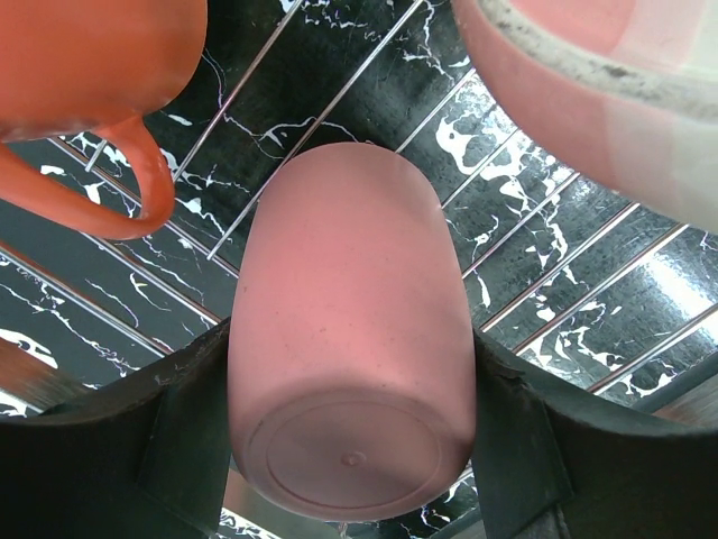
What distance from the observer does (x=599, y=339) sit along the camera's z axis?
0.786ft

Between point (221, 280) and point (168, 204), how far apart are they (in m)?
0.078

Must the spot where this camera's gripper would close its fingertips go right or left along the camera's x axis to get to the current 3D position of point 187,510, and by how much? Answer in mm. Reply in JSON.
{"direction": "left", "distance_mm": 35}

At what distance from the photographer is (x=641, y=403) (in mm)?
259

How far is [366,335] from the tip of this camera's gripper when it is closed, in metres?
0.059

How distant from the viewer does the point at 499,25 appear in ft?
0.256

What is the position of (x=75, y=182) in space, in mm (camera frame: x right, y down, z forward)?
(-136, -43, 206)

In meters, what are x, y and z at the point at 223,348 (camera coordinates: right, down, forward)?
(-0.037, 0.020, 0.117)

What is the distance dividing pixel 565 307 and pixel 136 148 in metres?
0.212

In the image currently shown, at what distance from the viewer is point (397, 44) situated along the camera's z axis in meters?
0.178

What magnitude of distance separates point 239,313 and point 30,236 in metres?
0.179

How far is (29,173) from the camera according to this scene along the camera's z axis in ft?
0.322

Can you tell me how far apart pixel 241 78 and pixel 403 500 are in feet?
0.557

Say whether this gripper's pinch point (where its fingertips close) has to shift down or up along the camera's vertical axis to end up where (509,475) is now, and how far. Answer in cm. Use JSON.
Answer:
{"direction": "down", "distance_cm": 2.6}

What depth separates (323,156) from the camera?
5.70 inches

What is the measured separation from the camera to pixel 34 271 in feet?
0.749

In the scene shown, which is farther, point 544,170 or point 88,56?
point 544,170

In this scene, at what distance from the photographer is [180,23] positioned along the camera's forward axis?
0.133 metres

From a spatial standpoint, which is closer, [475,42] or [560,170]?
[475,42]

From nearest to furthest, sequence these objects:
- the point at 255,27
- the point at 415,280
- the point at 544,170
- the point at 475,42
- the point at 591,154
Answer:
the point at 591,154 → the point at 475,42 → the point at 415,280 → the point at 255,27 → the point at 544,170

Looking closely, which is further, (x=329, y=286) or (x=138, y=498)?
(x=329, y=286)

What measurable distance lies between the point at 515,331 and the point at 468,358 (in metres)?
0.144

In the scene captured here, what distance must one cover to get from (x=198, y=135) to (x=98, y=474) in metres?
0.166

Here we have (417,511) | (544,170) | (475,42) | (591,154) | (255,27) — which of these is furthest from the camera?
(417,511)

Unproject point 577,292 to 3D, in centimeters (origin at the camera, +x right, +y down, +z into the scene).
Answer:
(11.3, 1.0, 22.7)

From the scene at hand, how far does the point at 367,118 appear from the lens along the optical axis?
191mm

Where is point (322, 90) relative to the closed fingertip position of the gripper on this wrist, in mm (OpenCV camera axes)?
(-14, -97, 37)
